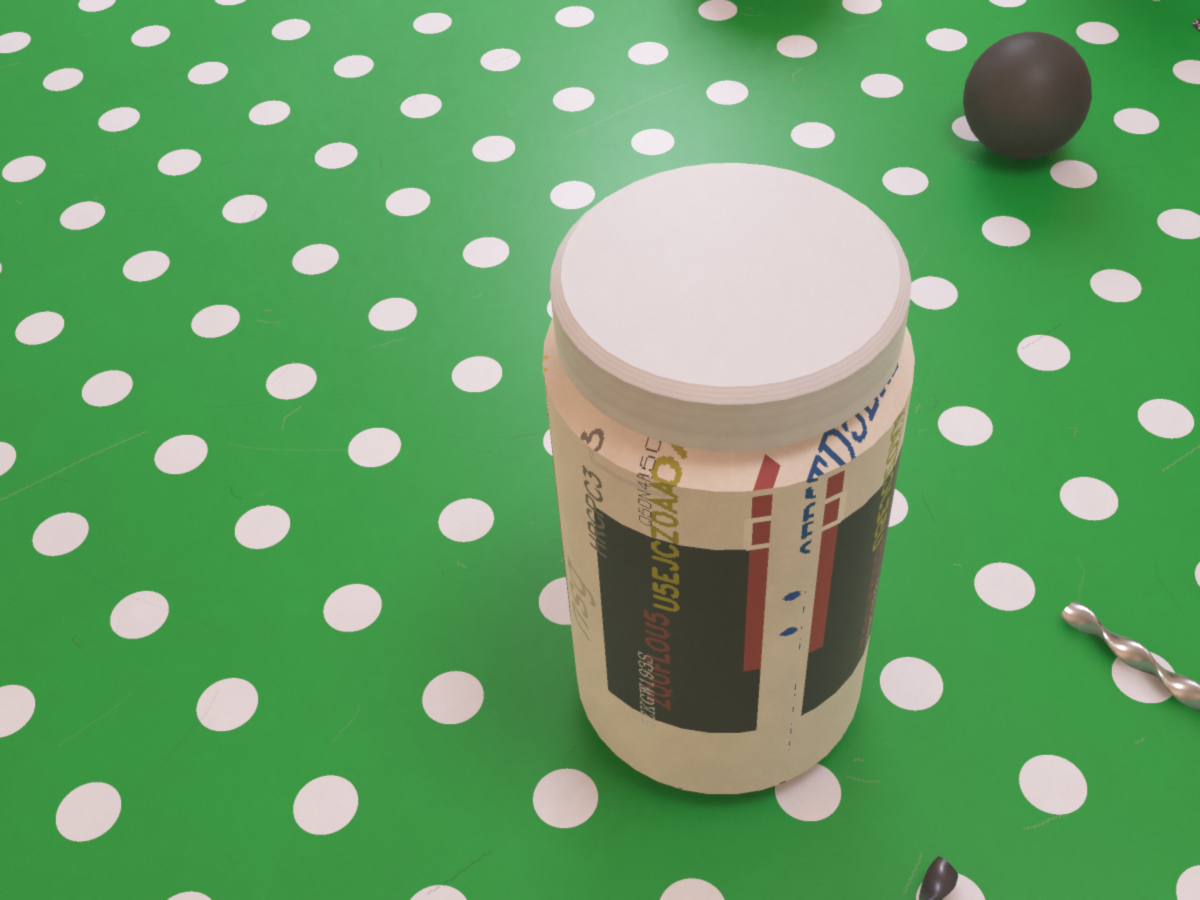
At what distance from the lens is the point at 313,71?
0.517 meters

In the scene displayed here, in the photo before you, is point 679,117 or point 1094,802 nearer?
point 1094,802

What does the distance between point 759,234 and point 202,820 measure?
0.603 feet

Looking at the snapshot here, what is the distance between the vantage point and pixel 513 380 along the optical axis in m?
0.405

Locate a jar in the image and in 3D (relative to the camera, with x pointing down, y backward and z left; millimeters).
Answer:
(725, 464), at (2, -231, -21)

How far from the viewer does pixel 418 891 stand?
303mm

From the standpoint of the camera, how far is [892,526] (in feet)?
1.190

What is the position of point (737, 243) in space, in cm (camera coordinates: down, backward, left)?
(-3.6, -24.2, -2.4)

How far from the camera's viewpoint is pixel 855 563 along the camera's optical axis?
0.261 m

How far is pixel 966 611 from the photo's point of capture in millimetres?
344

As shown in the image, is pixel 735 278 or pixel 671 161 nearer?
pixel 735 278

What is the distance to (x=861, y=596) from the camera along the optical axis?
0.899 feet

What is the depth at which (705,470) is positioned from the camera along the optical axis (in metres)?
0.231

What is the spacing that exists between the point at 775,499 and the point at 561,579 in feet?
0.432

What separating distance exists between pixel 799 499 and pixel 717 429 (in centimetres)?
2.2

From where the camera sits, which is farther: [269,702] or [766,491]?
[269,702]

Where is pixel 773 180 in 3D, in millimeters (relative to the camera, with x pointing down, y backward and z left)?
(-49, -253, -31)

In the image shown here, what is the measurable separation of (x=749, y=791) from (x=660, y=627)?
0.063m
